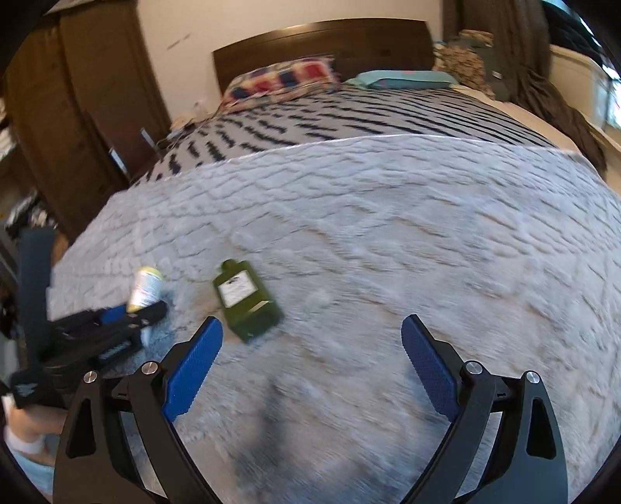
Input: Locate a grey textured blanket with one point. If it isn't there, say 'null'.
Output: (388, 252)
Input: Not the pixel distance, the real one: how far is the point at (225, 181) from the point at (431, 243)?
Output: ~13.8 in.
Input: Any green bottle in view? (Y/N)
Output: Y.
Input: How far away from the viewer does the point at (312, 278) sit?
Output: ~8.0 in.
